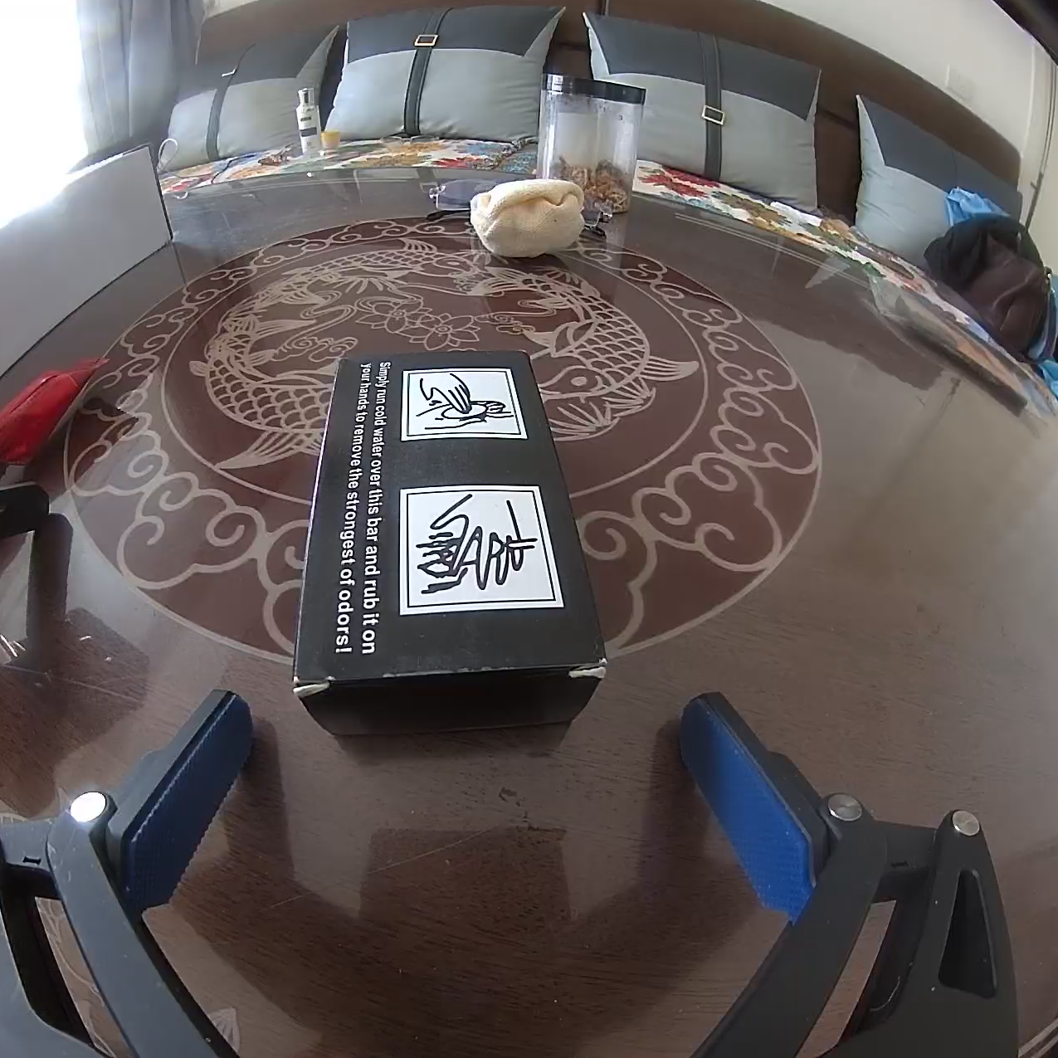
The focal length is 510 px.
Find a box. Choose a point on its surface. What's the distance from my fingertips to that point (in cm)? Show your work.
Where the fingertips would meet: pixel (465, 690), depth ≈ 12.9 cm
Box: pixel (445, 519), depth ≈ 10.7 cm
Forward = object depth - fingertip depth = 10.7 - 12.9 = -2.2 cm
Right of the fingertips ≈ -0.5 cm
Down from the fingertips ≈ -4.3 cm
Distance = √(forward² + right² + down²) = √((-2.2)² + (-0.5)² + (-4.3)²) = 4.9 cm
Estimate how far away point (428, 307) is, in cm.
22.9
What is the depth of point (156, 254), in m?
0.33
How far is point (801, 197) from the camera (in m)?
0.76
